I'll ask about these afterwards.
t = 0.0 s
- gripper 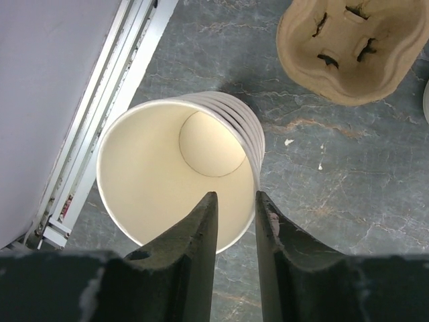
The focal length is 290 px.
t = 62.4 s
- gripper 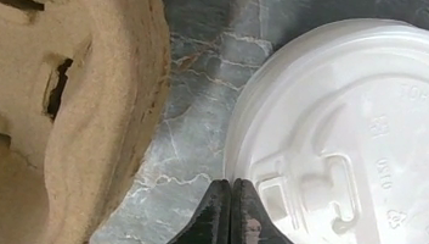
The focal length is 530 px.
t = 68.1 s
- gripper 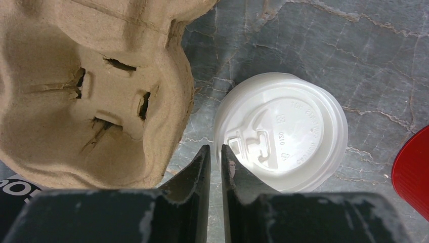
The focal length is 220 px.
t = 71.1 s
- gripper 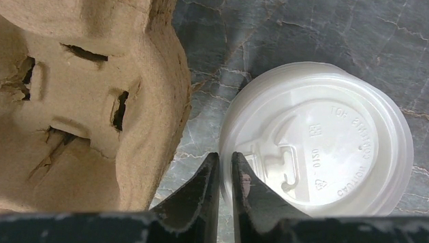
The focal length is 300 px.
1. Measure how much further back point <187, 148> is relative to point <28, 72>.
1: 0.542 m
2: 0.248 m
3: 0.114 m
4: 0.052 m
4
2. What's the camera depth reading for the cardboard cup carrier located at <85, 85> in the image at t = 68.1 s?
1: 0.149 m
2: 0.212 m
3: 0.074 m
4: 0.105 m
1
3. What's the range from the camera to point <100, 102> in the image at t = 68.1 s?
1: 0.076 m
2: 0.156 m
2
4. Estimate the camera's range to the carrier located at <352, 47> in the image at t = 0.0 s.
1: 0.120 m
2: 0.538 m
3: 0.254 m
3
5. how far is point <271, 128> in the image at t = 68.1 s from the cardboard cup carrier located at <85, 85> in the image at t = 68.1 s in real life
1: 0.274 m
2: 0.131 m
2
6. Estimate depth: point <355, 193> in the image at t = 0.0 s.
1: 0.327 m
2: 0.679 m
1
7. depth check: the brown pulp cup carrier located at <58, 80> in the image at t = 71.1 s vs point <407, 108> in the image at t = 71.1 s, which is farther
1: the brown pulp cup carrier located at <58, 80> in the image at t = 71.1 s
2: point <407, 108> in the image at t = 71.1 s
2
